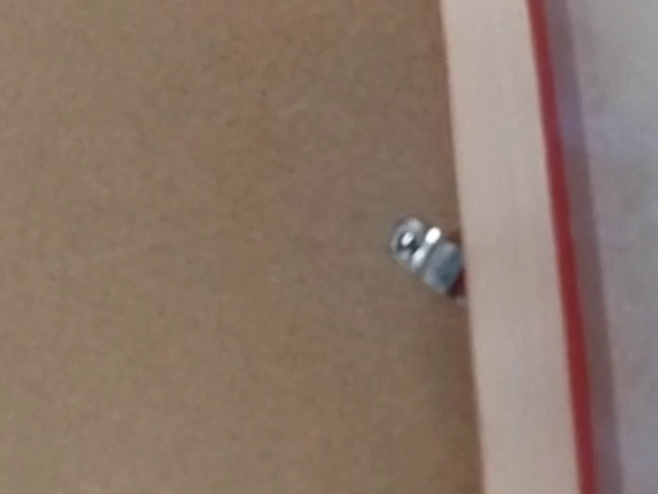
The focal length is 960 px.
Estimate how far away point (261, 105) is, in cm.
19.3
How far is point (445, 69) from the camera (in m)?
0.180
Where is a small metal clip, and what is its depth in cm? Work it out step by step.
Pixel: (426, 252)
Edge pixels: (396, 226), (460, 280)
Apparent size = sqrt((460 - 396)^2 + (280 - 226)^2) = 84 px
Physical size: about 1.6 cm
Depth = focal length * physical size / apparent size = 960 * 1.6 / 84 = 18.3 cm
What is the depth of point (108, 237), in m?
0.198
